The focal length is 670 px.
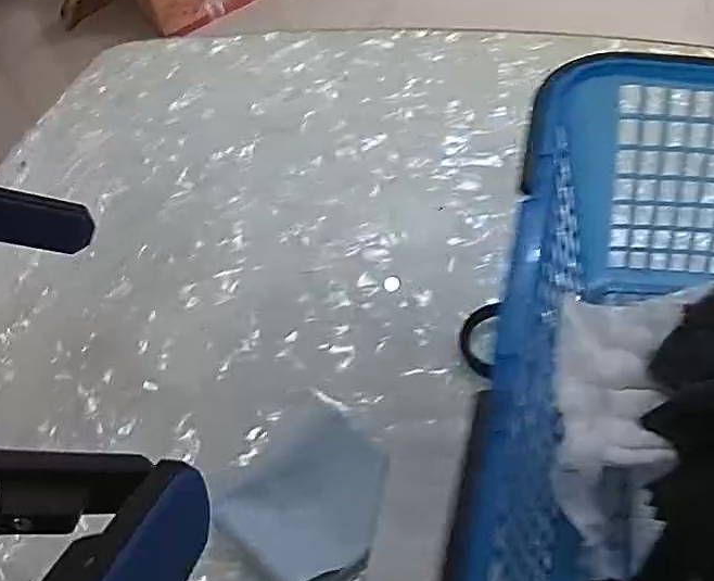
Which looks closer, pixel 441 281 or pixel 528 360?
pixel 528 360

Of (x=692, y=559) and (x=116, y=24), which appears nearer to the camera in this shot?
(x=692, y=559)

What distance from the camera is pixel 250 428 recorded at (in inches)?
13.41

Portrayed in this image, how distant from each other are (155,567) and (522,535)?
5.15 inches

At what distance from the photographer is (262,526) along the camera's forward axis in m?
0.294

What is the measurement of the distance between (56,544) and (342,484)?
168 mm

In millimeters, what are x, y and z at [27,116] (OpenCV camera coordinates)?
(-924, -456, 1630)

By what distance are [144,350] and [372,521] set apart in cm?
18.3

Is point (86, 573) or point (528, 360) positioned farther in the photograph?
point (528, 360)

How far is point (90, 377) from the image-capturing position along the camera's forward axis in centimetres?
38.8

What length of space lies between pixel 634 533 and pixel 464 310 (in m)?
0.158

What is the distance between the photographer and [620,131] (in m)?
0.281

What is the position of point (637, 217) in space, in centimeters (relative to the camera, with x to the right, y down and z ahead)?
(13.9, -3.7, 31.1)

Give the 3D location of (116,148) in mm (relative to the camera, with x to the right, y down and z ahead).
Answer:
(-211, -119, 541)

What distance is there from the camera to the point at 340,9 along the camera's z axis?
1.506m

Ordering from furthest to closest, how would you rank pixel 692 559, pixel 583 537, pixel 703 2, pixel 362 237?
pixel 703 2
pixel 362 237
pixel 583 537
pixel 692 559

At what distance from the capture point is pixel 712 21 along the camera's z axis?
3.969 feet

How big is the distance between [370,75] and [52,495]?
1.481 ft

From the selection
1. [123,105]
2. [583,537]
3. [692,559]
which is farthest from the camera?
[123,105]

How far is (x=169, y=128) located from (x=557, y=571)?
454 millimetres

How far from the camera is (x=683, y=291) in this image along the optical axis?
0.317 metres

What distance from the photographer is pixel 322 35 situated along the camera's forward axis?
1.923ft

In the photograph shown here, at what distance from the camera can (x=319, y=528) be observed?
29.0 cm
